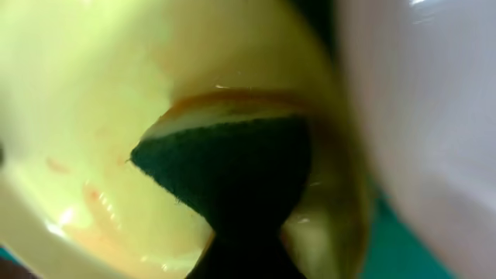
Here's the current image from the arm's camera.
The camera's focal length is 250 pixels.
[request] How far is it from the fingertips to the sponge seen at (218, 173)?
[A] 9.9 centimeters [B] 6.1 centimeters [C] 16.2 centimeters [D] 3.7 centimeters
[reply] [D] 3.7 centimeters
